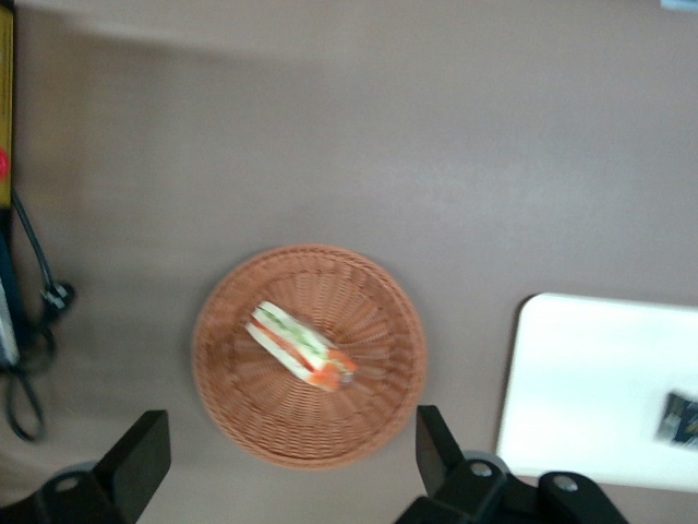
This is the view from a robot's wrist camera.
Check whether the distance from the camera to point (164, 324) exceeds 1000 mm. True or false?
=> false
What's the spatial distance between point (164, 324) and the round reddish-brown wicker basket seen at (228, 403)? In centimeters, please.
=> That's roughly 14.0 cm.
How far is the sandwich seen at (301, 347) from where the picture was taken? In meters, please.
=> 0.484 m from the camera.
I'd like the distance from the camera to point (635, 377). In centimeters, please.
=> Approximately 59.9 cm.
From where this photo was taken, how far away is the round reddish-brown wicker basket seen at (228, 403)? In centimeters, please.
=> Its depth is about 55.5 cm.
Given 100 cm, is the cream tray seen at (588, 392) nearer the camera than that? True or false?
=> true
